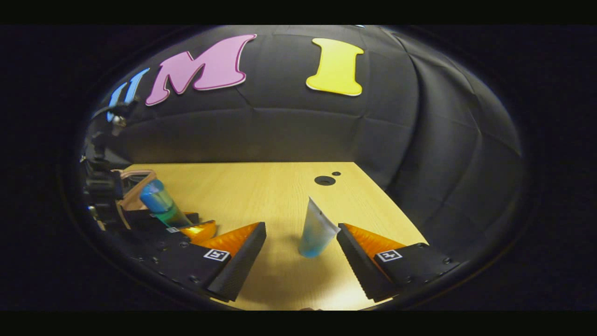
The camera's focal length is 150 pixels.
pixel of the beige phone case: no beige phone case in view
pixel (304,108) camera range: 38 centimeters
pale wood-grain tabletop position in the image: (252,186)
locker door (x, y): not in frame
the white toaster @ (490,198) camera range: not in the image
